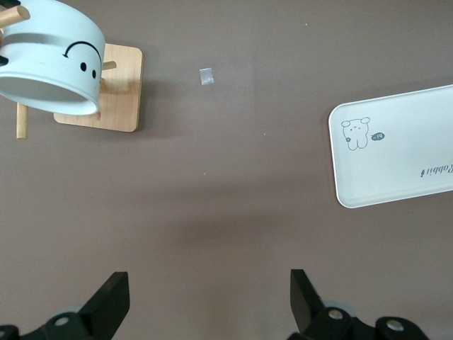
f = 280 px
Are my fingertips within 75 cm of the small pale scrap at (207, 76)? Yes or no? Yes
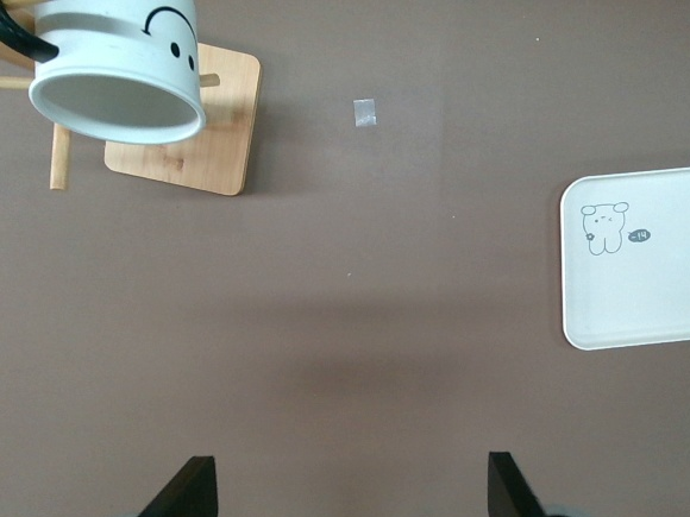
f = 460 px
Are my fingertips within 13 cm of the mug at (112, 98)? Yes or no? No
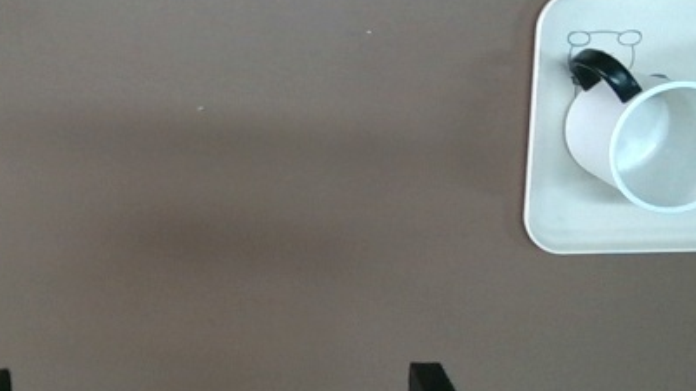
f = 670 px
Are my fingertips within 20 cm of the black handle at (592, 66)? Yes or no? No
